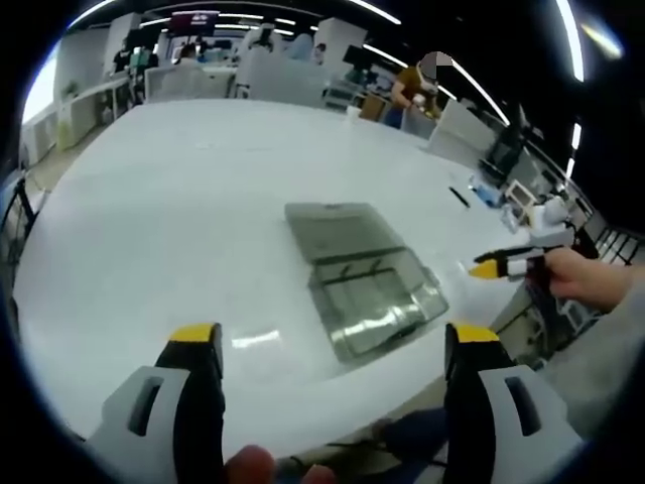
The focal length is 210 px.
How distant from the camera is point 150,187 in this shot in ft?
0.956

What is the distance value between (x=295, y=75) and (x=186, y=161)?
1029 mm

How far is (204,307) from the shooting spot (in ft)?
0.665

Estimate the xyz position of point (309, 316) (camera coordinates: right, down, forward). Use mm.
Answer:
(-26, 96, 242)

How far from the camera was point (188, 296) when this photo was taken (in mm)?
202

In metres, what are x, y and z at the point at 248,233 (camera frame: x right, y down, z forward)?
(-0.122, -0.002, 0.299)

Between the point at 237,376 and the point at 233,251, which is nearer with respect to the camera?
the point at 237,376

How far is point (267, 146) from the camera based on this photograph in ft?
1.685

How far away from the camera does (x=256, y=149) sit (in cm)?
48.7

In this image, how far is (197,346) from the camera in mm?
75

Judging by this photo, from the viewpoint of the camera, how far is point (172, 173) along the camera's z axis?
13.15 inches

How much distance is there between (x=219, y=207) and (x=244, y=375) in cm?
25.6

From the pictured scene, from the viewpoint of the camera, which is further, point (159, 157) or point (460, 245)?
point (460, 245)

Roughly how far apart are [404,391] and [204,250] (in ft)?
1.034

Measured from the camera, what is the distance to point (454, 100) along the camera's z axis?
87.1cm

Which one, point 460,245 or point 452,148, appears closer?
point 460,245

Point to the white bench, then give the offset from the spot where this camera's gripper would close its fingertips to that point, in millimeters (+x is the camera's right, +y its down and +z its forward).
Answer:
(181,212), offset (-238, -87, 158)

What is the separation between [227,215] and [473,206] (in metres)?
0.848
